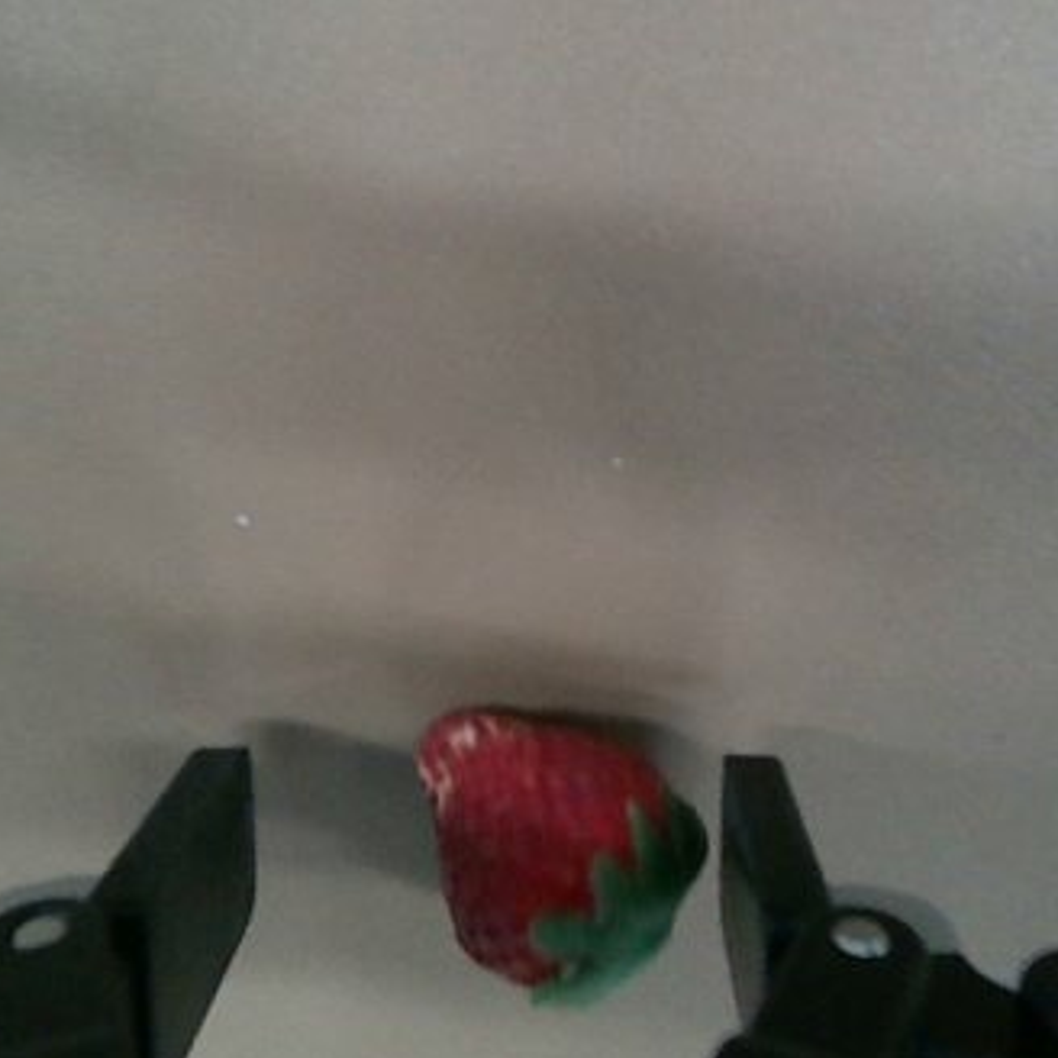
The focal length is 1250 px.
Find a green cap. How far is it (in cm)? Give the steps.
Pixel: (633, 908)
Opposite edges: (542, 1001), (697, 816)
Size in pixels = sqrt((697 - 542)**2 + (1001 - 816)**2) = 241 px
True size ~ 2.7 cm
Distance = focal length * true size / size in pixels = 1250 * 2.7 / 241 = 14.0 cm
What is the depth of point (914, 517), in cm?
15.4
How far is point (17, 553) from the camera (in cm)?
15.2
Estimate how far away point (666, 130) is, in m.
0.14
